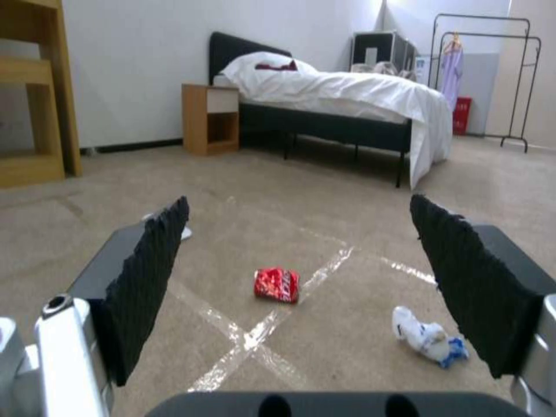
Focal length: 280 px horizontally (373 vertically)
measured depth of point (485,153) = 141.0 in.
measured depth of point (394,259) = 42.0 in.
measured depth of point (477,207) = 67.3 in.
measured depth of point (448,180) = 87.7 in.
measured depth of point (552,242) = 52.1 in.
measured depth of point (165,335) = 26.7 in.
